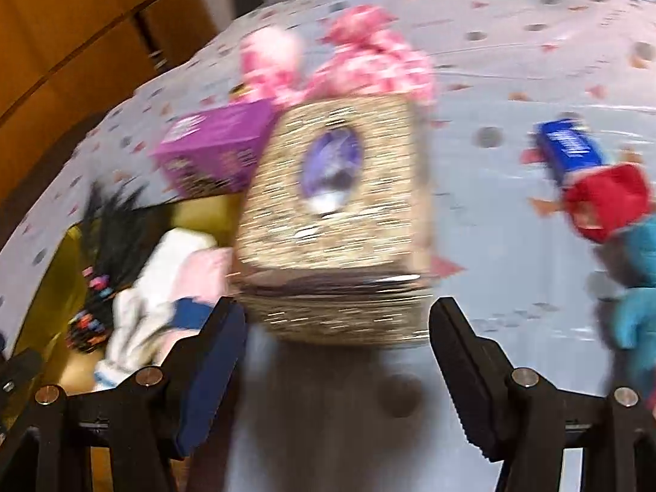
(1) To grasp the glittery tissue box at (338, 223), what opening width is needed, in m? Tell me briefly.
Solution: Side to side, the width of the glittery tissue box at (338, 223) is about 0.111 m.
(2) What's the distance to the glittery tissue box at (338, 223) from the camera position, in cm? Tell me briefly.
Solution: The camera is separated from the glittery tissue box at (338, 223) by 19.7 cm.
